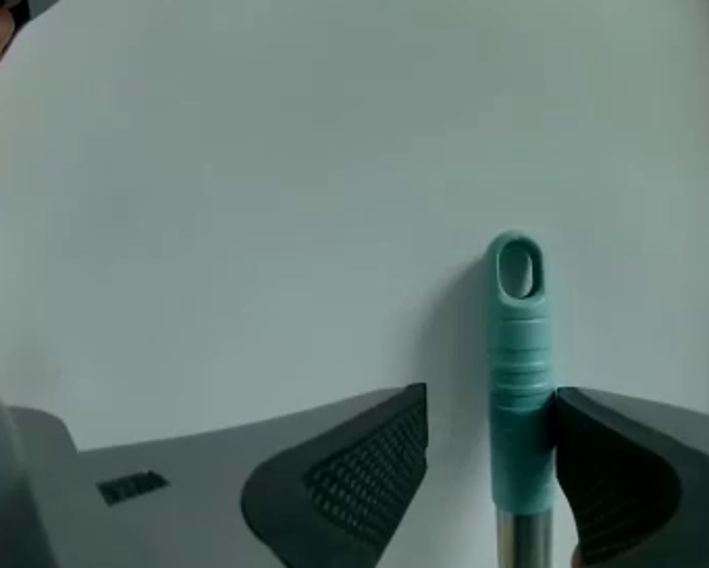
Operator: From this vantage point, how far off is the white wall at (x=294, y=111)?
Robot: about 5.3 inches
Operator: Can you tell me whether the spot at (x=246, y=396) or the spot at (x=552, y=279) is closer to the camera?
Robot: the spot at (x=552, y=279)
Operator: Of the spot at (x=267, y=121) and the spot at (x=676, y=190), is the latter farther from the camera? Yes or no?
Robot: no
Operator: Please compute the straight-line distance between the spot at (x=260, y=390) and the white wall at (x=294, y=111).
Robot: about 4.9 inches
Operator: For this image, determine the depth of the spot at (x=470, y=394).
Robot: about 4.7 inches
Operator: What depth would a depth sensor at the camera report for the spot at (x=695, y=130)?
Robot: about 2.7 inches
Operator: What's the straight distance from the spot at (x=267, y=121) over to the spot at (x=695, y=130)?
Robot: about 7.8 inches
